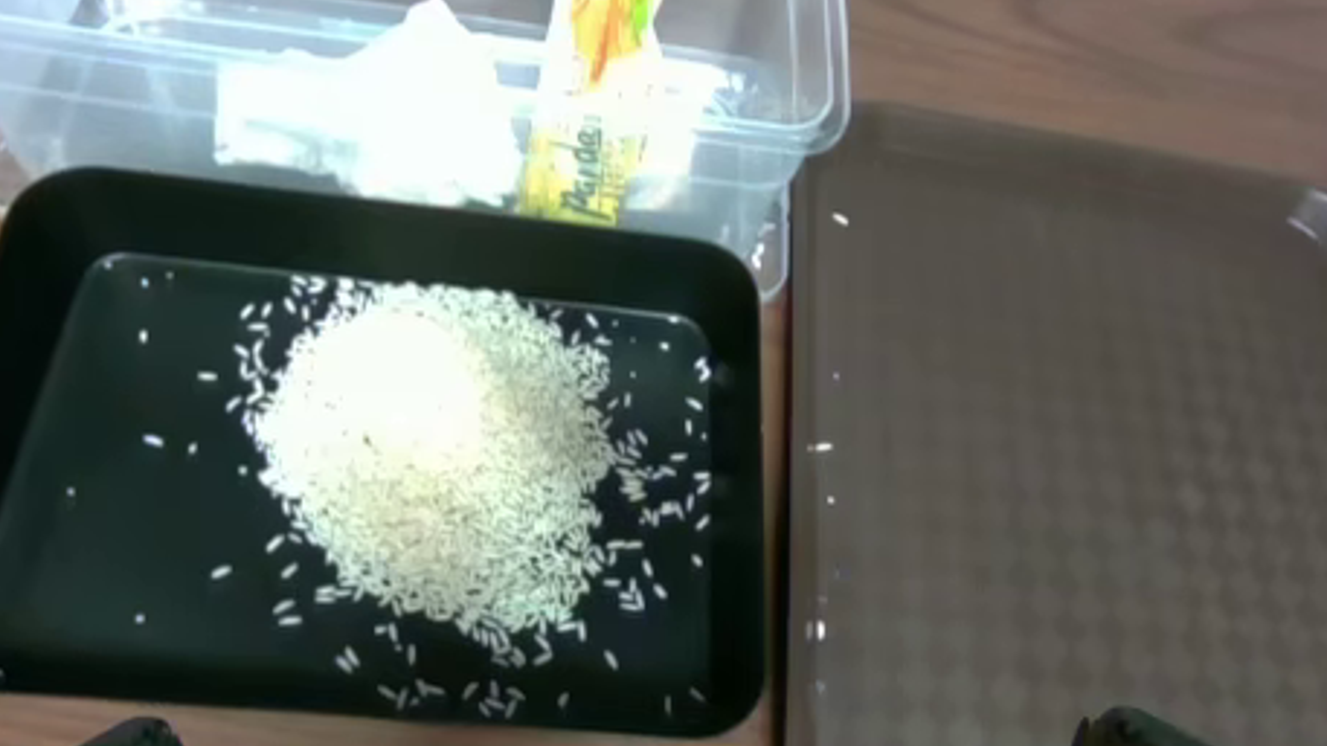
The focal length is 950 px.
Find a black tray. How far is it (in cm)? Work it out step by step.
Pixel: (59, 529)
Edge pixels: (300, 707), (335, 197)
Apparent size = √((335 - 300)² + (707 - 197)²) = 511 px
Physical size ≈ 18.4 cm
Depth = focal length × physical size / apparent size = 950 × 18.4 / 511 = 34.2 cm
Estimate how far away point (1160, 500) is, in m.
0.392
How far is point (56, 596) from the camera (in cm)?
31.4
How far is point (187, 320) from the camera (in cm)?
36.4
